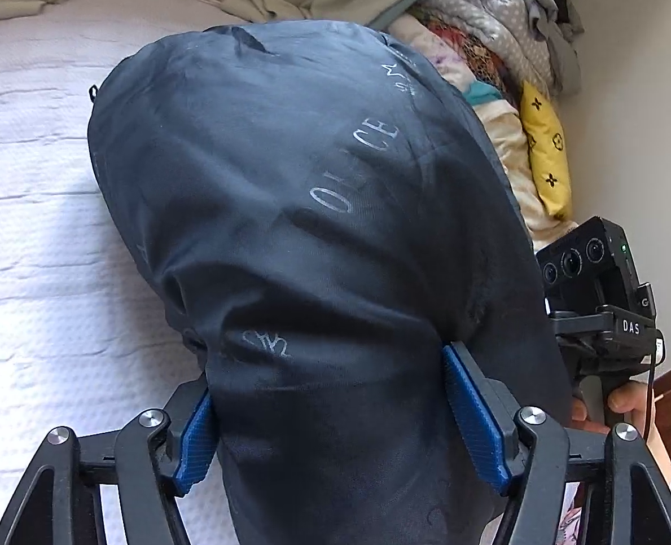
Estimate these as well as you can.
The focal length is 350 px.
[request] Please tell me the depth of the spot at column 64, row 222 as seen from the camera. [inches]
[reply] 7.7 inches.
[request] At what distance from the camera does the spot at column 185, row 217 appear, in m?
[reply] 0.104 metres.
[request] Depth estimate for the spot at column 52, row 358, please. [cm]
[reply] 15.1 centimetres.
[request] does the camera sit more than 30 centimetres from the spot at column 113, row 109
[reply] Nope.
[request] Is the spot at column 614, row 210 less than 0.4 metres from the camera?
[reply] Nope.
